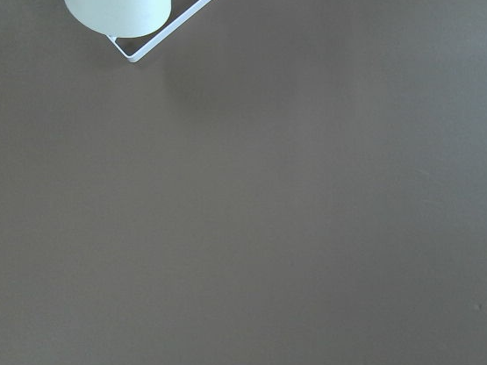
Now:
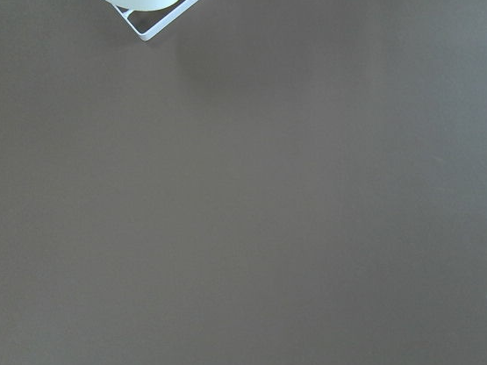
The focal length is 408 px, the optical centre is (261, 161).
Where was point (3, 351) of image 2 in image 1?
out of view
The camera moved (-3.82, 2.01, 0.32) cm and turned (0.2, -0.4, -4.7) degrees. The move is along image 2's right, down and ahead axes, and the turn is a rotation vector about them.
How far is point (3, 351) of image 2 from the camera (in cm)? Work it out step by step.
Match in image 1: out of view, so can't triangulate
Depth ≈ 31.9 cm
